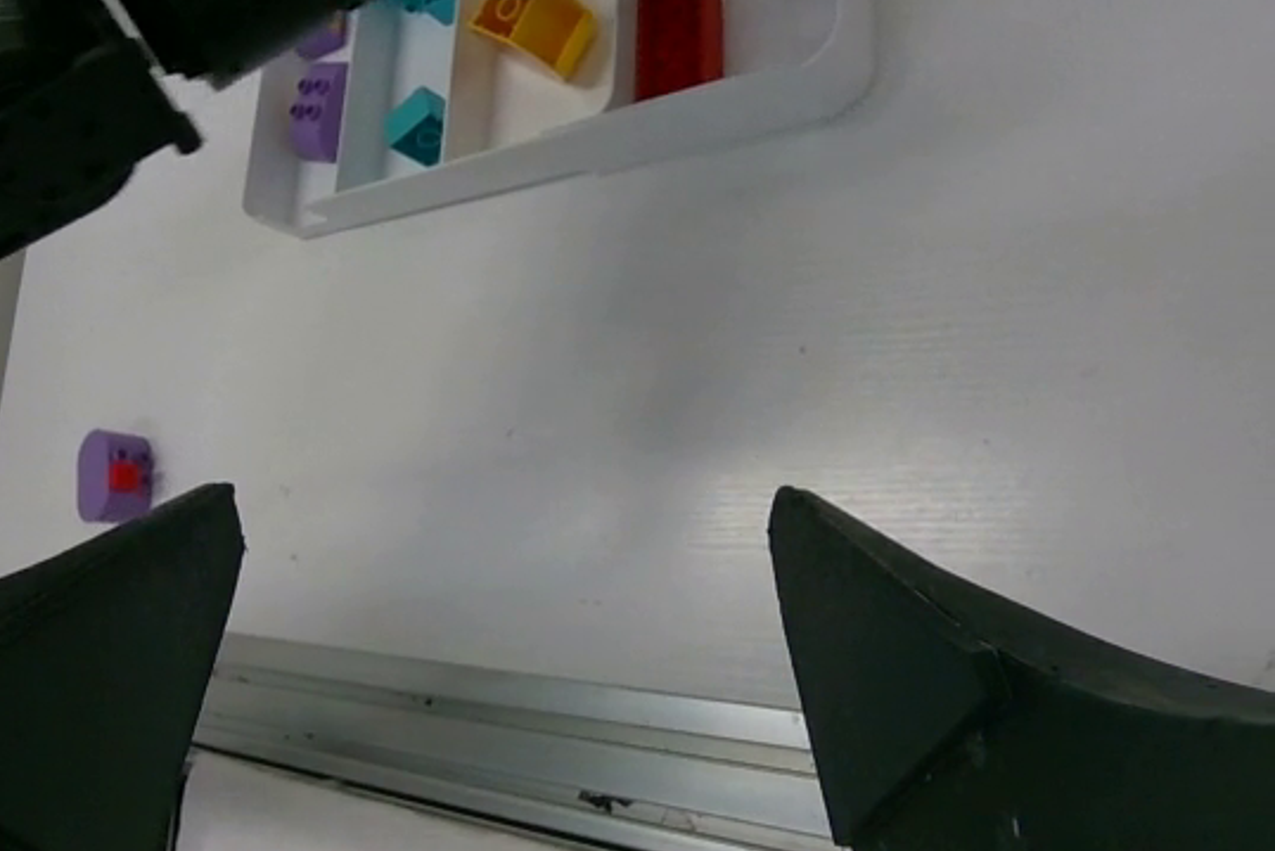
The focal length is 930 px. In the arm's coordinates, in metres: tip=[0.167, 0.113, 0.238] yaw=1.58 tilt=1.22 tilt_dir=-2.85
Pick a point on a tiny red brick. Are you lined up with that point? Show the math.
Tiny red brick: pixel (676, 8)
Going straight down, the gripper lands at: (925, 576)
Gap right in the image: about -0.072 m
Gap up in the image: about 0.243 m
Image right, in the arm's axes = (cos(yaw), sin(yaw)) = (cos(1.58), sin(1.58)) = (-0.009, 1.000)
Image up, in the arm's axes = (-sin(yaw), cos(yaw)) = (-1.000, -0.009)
Move = gap right * image right + gap up * image up = -0.072 * (-0.009, 1.000) + 0.243 * (-1.000, -0.009) = (-0.242, -0.074) m
Goal = tip + move = (0.167, 0.113) + (-0.242, -0.074) = (-0.075, 0.039) m
Length of the move = sqrt((-0.242)^2 + (-0.074)^2) = 0.253 m
Lined up (within 0.02 m)? 0.253 >= 0.02, so no
